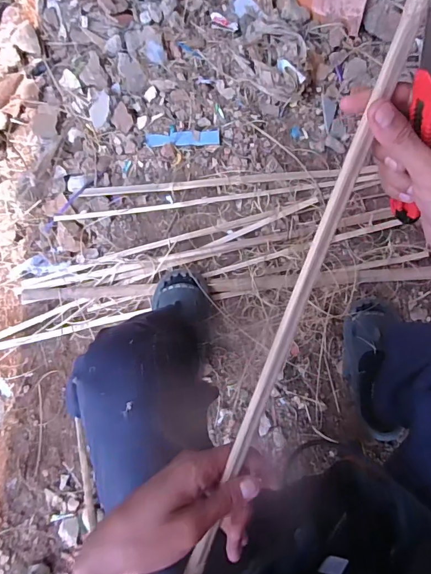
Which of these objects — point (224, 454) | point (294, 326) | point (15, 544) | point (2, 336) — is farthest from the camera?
point (2, 336)

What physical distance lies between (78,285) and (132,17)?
0.767m

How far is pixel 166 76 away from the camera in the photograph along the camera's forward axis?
1079 mm

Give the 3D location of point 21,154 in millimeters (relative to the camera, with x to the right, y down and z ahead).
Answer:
(-494, -358, 1112)

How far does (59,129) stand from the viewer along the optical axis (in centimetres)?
108.8

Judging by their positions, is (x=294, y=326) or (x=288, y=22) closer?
(x=294, y=326)

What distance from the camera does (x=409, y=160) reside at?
0.872 feet

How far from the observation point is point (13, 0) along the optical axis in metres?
1.193

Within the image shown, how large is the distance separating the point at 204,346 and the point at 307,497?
0.499 meters

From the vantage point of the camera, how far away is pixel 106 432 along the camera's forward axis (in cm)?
41.5

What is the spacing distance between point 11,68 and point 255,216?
79.9cm

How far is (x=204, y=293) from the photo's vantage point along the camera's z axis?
2.957 feet

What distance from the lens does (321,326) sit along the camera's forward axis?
91.3cm

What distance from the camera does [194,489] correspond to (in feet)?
1.154

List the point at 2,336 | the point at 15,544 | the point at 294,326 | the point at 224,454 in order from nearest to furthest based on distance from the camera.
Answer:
1. the point at 294,326
2. the point at 224,454
3. the point at 15,544
4. the point at 2,336

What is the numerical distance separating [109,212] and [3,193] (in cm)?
26.6

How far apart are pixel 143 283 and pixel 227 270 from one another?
198 millimetres

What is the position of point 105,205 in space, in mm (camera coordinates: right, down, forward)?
(-262, -211, 1042)

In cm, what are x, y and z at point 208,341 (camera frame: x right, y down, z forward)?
(-0.6, 11.4, 93.3)

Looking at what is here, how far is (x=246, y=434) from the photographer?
0.355 m

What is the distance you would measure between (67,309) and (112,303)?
0.104m

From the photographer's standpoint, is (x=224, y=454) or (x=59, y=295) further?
(x=59, y=295)
